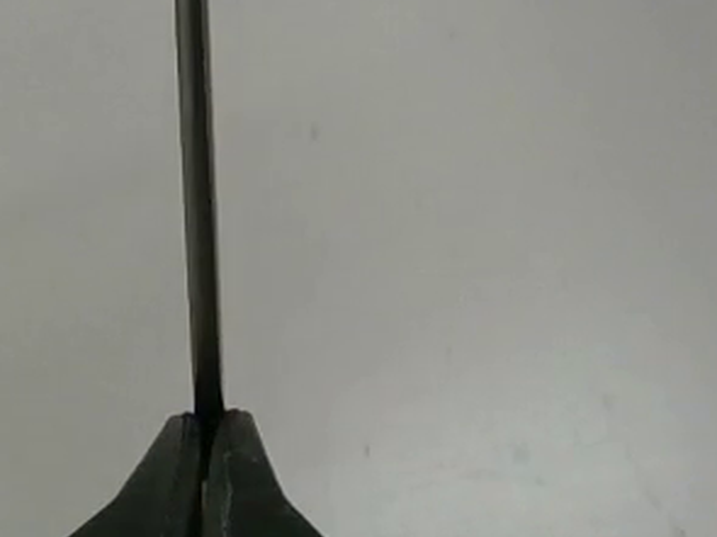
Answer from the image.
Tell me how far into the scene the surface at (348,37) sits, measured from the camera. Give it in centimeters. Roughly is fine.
48
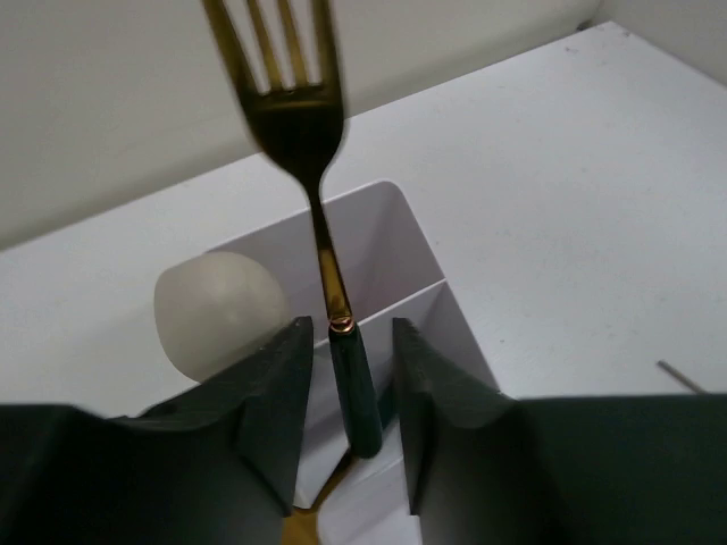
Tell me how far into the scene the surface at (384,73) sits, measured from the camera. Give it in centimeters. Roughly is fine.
43
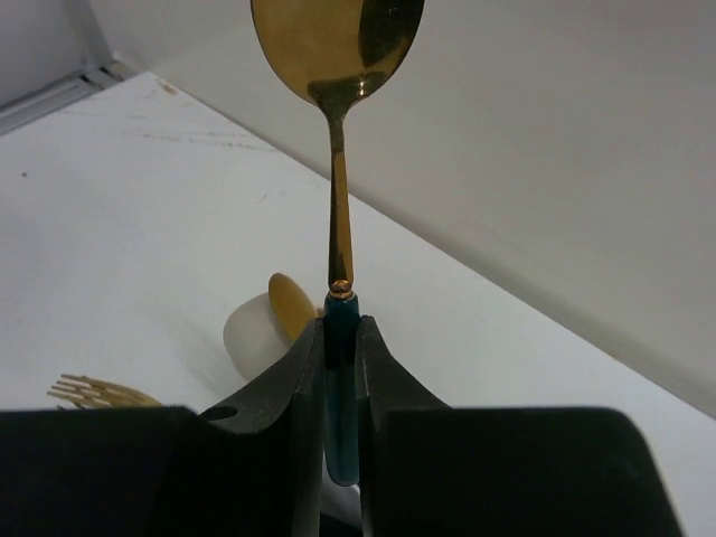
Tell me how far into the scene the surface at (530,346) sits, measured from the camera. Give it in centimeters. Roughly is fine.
37
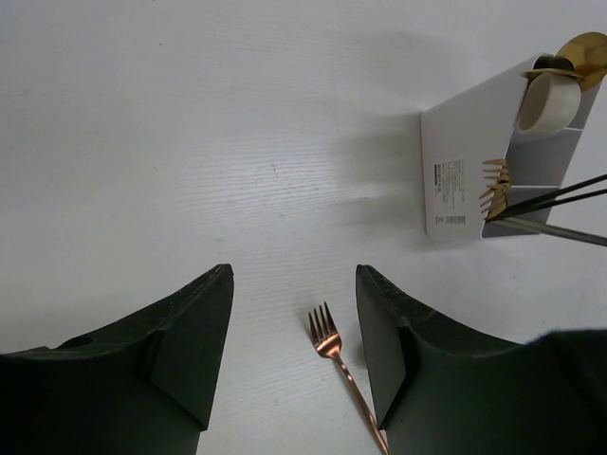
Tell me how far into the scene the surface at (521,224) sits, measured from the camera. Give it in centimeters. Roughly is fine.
38
